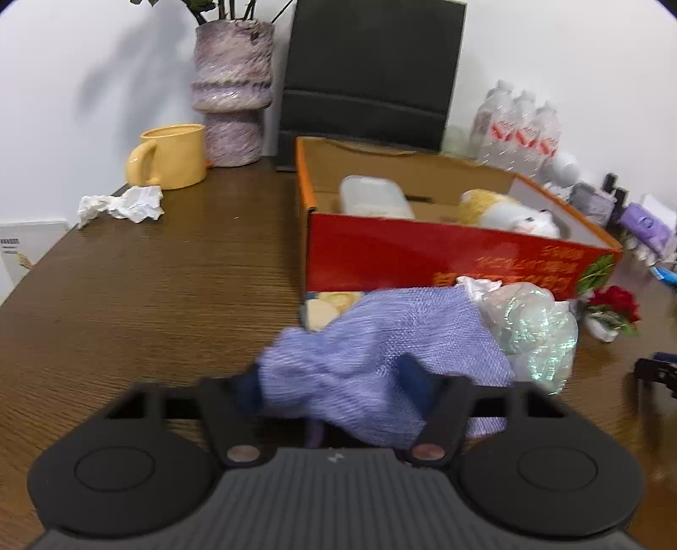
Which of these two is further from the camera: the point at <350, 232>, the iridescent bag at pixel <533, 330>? the point at <350, 232>
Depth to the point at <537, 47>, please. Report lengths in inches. around 16.1 inches
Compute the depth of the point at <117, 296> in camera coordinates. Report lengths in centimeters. around 19.6 centimeters
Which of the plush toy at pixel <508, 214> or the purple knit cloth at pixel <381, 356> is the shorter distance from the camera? the purple knit cloth
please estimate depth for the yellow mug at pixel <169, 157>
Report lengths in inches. around 13.4 inches
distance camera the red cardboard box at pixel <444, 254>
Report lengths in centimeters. around 19.6 centimeters
